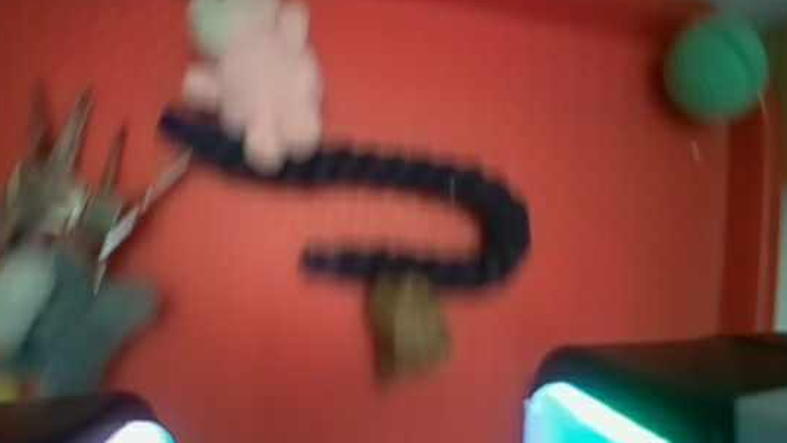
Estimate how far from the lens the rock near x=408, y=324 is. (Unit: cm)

16.6cm

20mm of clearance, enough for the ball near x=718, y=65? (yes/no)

No

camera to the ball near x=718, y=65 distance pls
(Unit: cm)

18.1cm

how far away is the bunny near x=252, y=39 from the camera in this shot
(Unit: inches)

6.6in

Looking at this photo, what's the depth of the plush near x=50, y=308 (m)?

0.157m

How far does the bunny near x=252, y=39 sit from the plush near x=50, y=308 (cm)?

11.5cm

